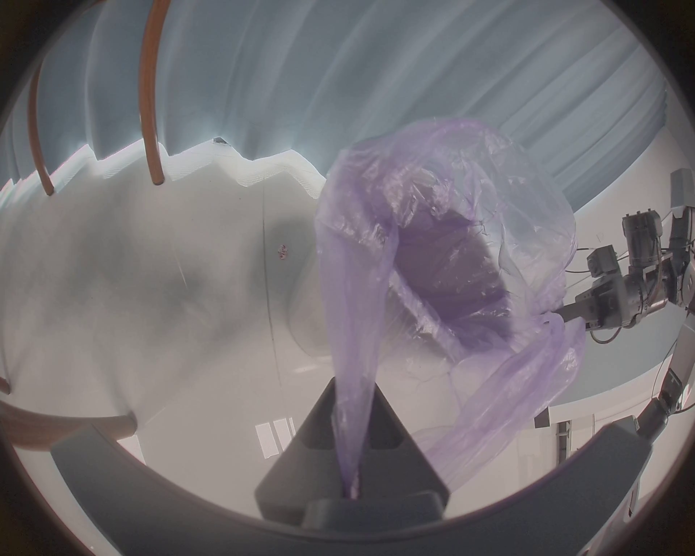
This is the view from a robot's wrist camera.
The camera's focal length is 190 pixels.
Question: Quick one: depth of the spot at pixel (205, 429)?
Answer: 15.8 centimetres

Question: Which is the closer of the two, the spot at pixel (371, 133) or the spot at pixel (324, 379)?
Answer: the spot at pixel (324, 379)

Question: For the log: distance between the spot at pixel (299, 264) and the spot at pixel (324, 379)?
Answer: 20.6 centimetres

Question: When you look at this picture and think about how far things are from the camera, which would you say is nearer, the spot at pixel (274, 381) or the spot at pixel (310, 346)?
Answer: the spot at pixel (274, 381)

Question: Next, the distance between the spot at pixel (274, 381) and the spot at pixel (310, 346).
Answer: 7.7 centimetres

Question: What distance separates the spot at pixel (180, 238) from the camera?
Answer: 24.7 centimetres

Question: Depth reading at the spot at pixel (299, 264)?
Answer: 34.5 centimetres

